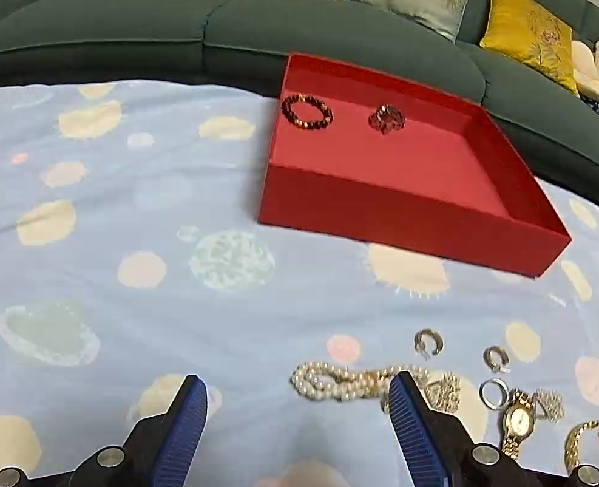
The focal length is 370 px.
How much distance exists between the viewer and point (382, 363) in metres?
0.197

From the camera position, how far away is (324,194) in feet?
0.757

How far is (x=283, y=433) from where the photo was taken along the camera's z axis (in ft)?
0.524

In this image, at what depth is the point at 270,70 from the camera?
0.824 metres

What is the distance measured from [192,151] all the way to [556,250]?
0.306m

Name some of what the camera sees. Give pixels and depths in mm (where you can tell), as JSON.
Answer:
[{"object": "red tray", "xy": [407, 221], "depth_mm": 244}, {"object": "gold chain bracelet", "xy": [592, 446]}, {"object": "gold watch", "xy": [516, 422], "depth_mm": 175}, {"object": "pearl strand", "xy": [334, 382]}, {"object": "dark bead bracelet", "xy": [307, 112]}, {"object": "green sofa", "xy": [237, 21], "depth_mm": 777}]

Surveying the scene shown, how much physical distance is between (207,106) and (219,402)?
293 mm

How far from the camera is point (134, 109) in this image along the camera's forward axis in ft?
1.085

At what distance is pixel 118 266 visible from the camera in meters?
0.207

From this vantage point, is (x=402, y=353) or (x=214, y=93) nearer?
(x=402, y=353)

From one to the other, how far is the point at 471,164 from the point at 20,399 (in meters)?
0.449

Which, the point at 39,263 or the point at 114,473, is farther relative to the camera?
the point at 39,263

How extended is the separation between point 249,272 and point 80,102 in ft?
0.914

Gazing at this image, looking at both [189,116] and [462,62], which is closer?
[189,116]

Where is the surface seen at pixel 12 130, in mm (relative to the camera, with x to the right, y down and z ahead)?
(-284, -124, 284)

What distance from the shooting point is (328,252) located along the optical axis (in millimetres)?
247

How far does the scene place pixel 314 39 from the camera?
2.587ft

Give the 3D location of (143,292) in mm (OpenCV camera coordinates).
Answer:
(-88, 26, 198)
